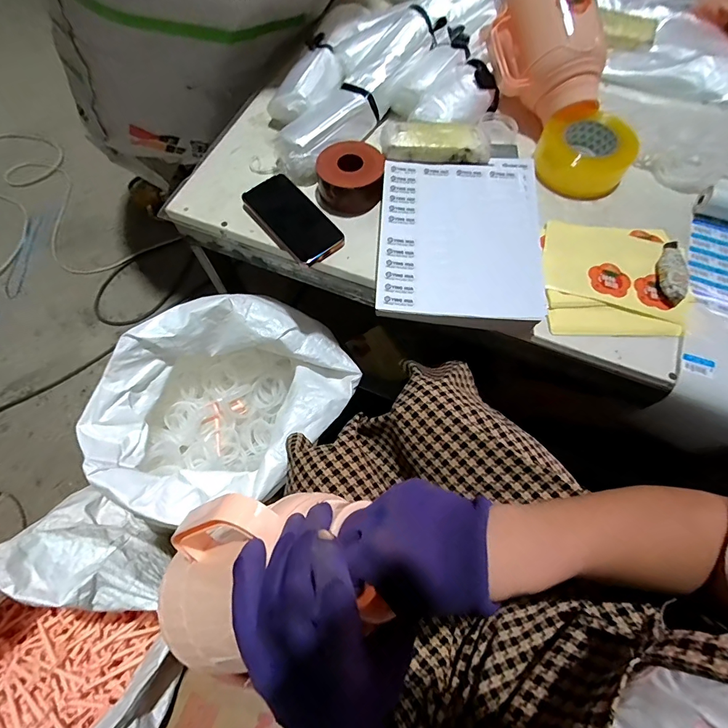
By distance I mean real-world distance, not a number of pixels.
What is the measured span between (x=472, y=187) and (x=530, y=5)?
310 mm

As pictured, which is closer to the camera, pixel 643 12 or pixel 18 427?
pixel 643 12

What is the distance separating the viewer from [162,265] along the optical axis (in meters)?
1.313

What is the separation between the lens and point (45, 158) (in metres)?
1.494

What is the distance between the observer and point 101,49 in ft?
2.388

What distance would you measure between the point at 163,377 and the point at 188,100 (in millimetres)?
561

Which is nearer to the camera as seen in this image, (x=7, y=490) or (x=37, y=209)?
(x=7, y=490)

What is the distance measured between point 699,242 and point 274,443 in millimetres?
685

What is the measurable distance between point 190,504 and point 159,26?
78.3cm

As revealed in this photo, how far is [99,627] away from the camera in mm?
724

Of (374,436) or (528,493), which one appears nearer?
(528,493)

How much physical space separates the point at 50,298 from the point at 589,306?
1473mm

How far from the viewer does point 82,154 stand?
149.1 centimetres

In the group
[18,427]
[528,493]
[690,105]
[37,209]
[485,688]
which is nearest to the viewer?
[485,688]

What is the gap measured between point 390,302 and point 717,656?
1.306 ft

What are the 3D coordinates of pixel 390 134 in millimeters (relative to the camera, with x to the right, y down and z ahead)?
(38, -337, 588)

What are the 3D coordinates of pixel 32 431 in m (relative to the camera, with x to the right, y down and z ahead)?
(-0.893, 0.182, 1.081)

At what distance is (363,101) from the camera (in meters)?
0.629

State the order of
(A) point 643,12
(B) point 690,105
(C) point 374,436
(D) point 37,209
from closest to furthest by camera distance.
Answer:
(C) point 374,436, (B) point 690,105, (A) point 643,12, (D) point 37,209

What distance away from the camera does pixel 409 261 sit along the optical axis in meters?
0.524

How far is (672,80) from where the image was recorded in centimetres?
69.9

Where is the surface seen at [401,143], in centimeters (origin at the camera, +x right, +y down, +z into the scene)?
(5.4, -31.8, 57.9)

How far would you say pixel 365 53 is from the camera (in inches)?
26.03
